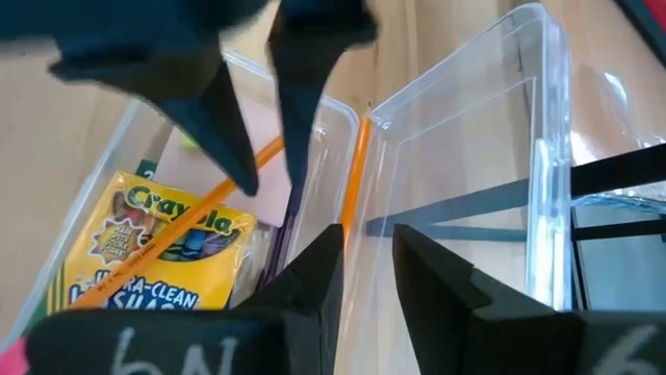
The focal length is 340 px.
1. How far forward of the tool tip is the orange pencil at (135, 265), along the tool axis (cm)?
about 5 centimeters
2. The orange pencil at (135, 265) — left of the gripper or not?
yep
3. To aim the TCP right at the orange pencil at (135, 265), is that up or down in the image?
down
